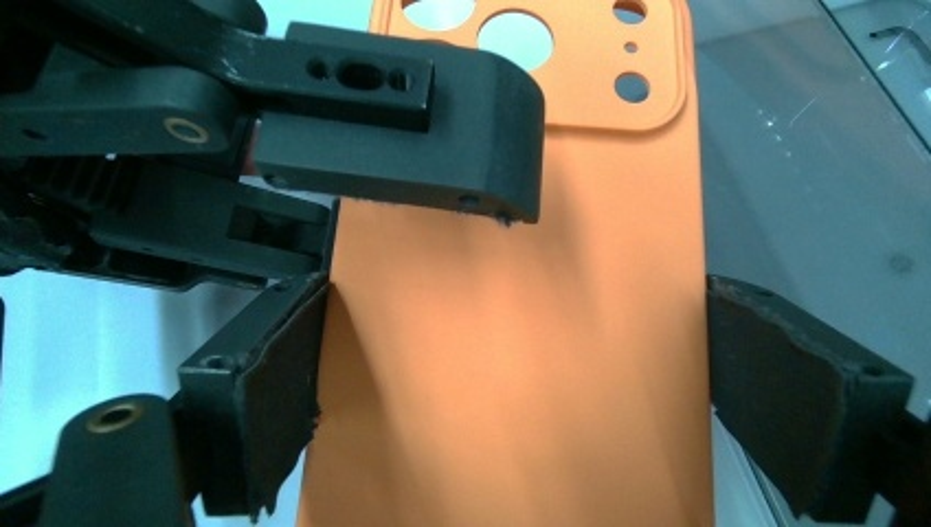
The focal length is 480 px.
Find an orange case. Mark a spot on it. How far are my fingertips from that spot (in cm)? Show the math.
Where the fingertips would meet: at (502, 291), depth ~ 11.2 cm
Orange case: at (514, 361), depth ~ 8.0 cm
Ahead = object depth - fingertip depth = 8.0 - 11.2 = -3.2 cm
Right of the fingertips ~ 0.0 cm
Down from the fingertips ~ 1.0 cm
Distance = sqrt(ahead**2 + right**2 + down**2) = sqrt((-3.2)**2 + 0.0**2 + 1.0**2) = 3.4 cm
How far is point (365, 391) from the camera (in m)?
0.080
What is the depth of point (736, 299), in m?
0.076
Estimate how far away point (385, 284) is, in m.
0.083
